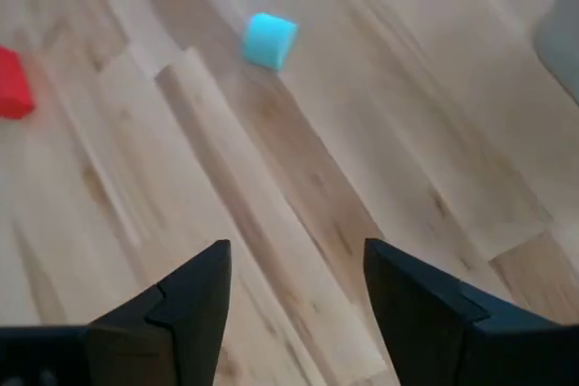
Seen from the camera, is the motion left or right when the hand shifts sideways from where the teal block at (273, 31) is to where the red block at (2, 85) is?

Left

Tallying items from right to left across the image, does the red block at (2, 85) get tallied before the teal block at (273, 31)?

No

